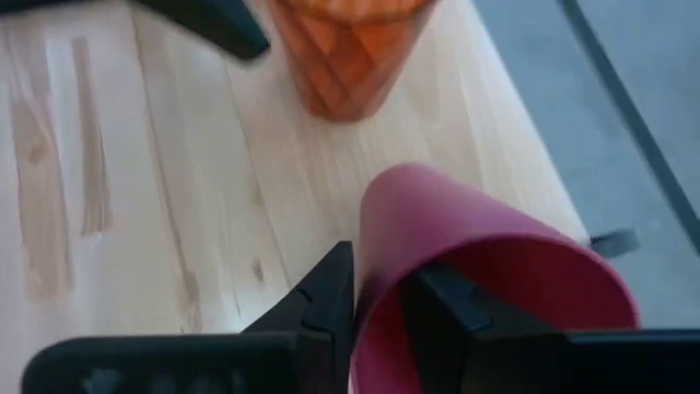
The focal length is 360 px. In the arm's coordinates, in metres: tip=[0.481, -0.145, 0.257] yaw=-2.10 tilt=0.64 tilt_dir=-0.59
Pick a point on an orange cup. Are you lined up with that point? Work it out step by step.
Orange cup: pixel (348, 37)
Where the gripper would land if it went straight down: (382, 256)
Error right in the image ≈ -0.010 m
Error up in the image ≈ 0.089 m
Image right, in the arm's axes = (cos(yaw), sin(yaw)) = (cos(-2.10), sin(-2.10)) = (-0.505, -0.863)
Image up, in the arm's axes = (-sin(yaw), cos(yaw)) = (0.863, -0.505)
Move = error right · image right + error up · image up = -0.010 · (-0.505, -0.863) + 0.089 · (0.863, -0.505) = (0.082, -0.036) m
Goal = tip + move = (0.481, -0.145) + (0.082, -0.036) = (0.563, -0.181) m
Distance to move = √(0.082² + (-0.036)²) = 0.090 m
Lined up (within 0.02 m)? 0.090 ≥ 0.02, so no
